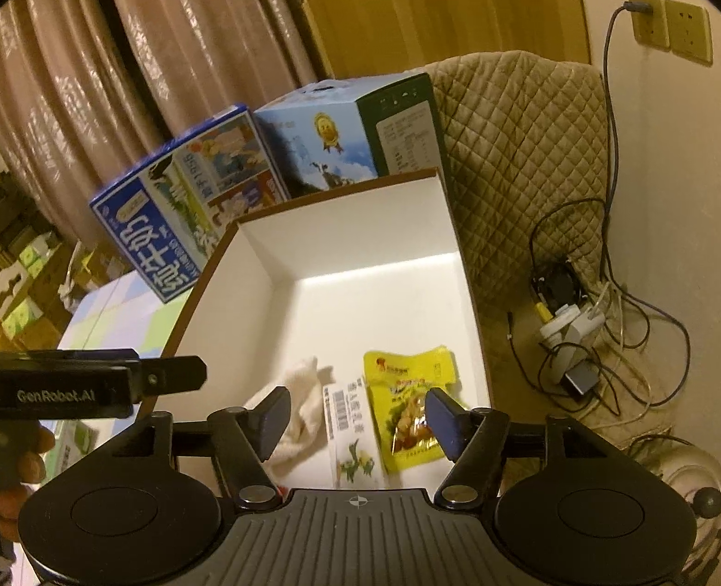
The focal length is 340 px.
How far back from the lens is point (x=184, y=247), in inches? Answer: roughly 19.8 inches
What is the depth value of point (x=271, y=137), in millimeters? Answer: roughly 514 millimeters
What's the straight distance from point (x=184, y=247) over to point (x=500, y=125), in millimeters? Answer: roughly 555 millimeters
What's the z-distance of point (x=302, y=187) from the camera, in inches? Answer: roughly 21.7 inches
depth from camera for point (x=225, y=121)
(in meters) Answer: roughly 0.425 meters
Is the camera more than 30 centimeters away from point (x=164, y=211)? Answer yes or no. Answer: yes
